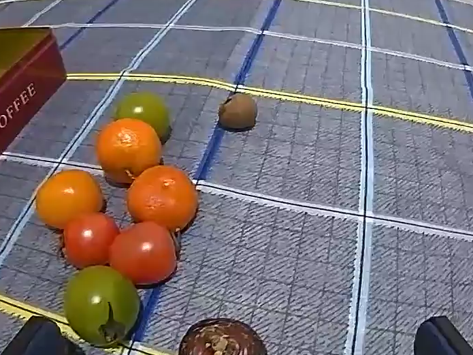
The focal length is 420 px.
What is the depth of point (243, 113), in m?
0.282
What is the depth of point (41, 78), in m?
0.319
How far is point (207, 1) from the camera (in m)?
0.467
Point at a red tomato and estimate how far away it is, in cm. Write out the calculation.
Location: (144, 253)
Endpoints: (119, 233), (172, 272)
Apparent size = √((172 − 119)² + (272 − 233)²) = 66 px
Actual size ≈ 3.2 cm
Depth = focal length × actual size / apparent size = 420 × 3.2 / 66 = 20.4 cm
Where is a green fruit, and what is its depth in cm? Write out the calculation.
Location: (99, 296)
Endpoints: (72, 276), (129, 333)
Apparent size = √((129 − 72)² + (333 − 276)²) = 81 px
Actual size ≈ 3.6 cm
Depth = focal length × actual size / apparent size = 420 × 3.6 / 81 = 18.7 cm
